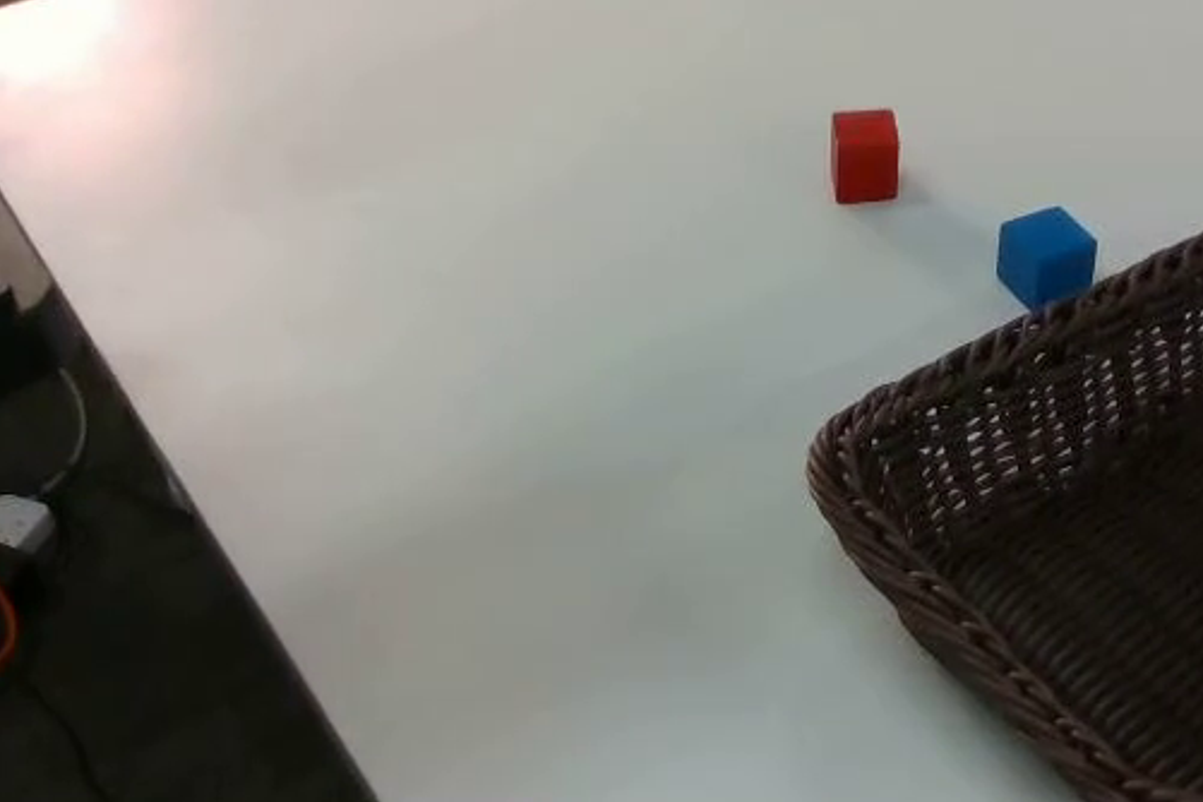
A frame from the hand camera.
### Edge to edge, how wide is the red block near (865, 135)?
29 mm

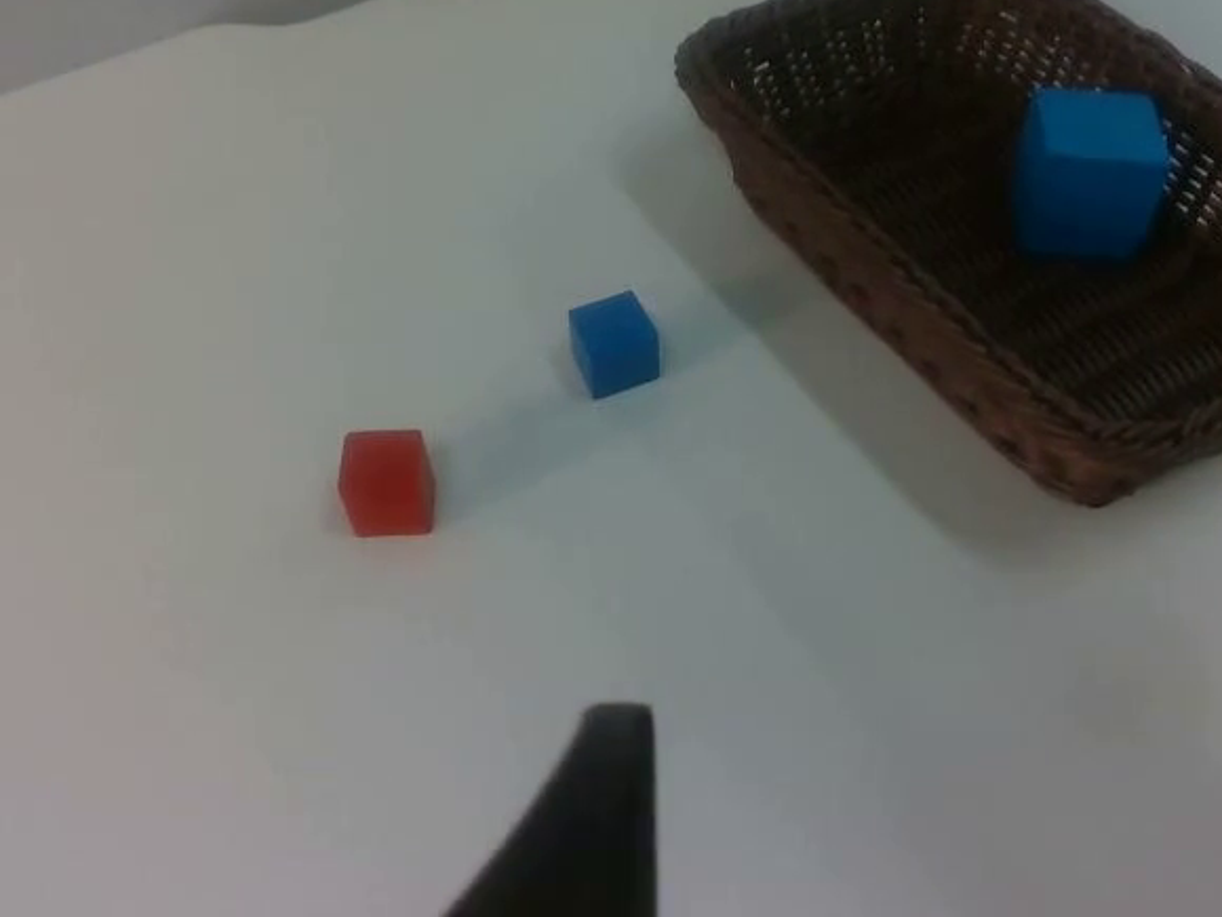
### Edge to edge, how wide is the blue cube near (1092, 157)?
60 mm

